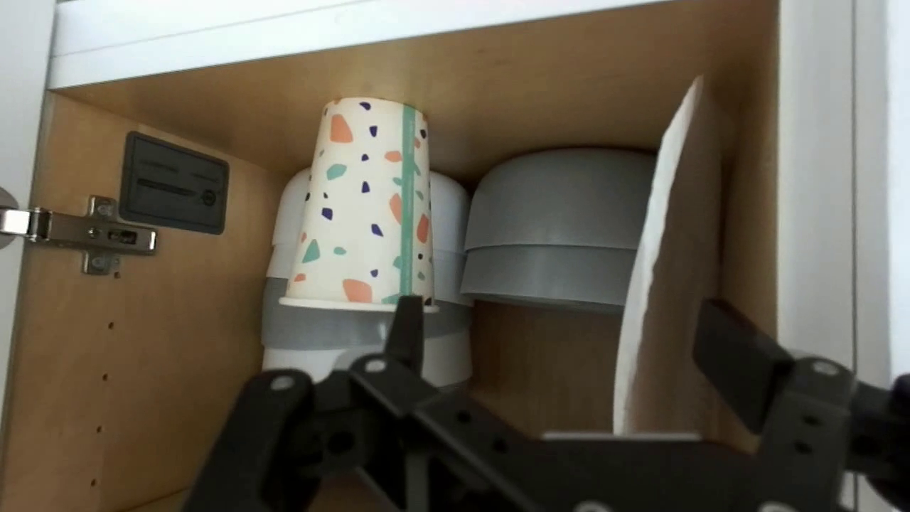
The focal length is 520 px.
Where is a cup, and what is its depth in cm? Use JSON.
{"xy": [365, 240], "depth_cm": 26.0}
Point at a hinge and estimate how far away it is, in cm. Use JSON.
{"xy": [93, 233], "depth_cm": 30.0}
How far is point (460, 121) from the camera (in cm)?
30.4
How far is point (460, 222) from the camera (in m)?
0.401
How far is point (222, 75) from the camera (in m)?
0.260
